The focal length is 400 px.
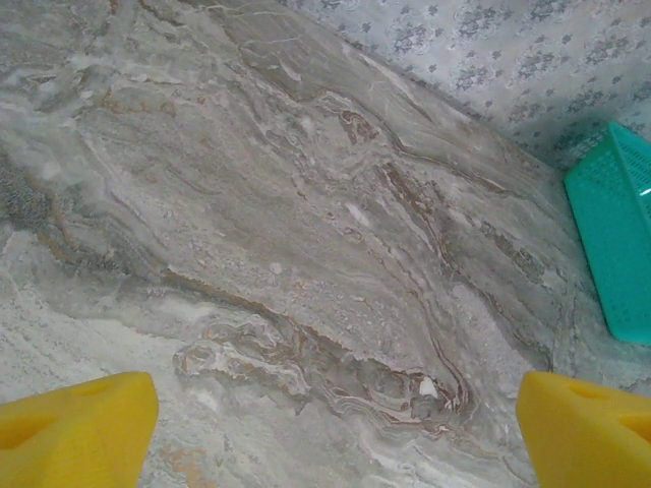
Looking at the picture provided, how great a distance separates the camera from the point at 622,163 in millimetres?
564

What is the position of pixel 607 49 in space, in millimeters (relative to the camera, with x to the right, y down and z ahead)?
(373, -263, 530)

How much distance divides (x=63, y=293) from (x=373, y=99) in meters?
0.397

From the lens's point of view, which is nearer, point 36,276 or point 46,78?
point 36,276

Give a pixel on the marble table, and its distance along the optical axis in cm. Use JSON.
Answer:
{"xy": [306, 204], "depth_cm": 38.0}

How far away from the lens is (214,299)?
11.79 inches

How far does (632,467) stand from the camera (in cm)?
5.9

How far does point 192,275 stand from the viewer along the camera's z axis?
29.8 cm

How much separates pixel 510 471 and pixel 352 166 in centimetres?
33.9

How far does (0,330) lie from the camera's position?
22.9 centimetres

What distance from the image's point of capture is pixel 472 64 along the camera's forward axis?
1.853 feet

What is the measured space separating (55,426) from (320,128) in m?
0.397

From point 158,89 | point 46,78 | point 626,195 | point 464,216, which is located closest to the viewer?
point 46,78

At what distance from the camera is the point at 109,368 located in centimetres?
24.8

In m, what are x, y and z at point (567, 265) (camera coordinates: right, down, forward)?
(0.345, 0.031, 0.578)

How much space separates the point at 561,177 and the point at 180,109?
629mm

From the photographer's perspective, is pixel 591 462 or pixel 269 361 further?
pixel 269 361

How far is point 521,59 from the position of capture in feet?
1.814
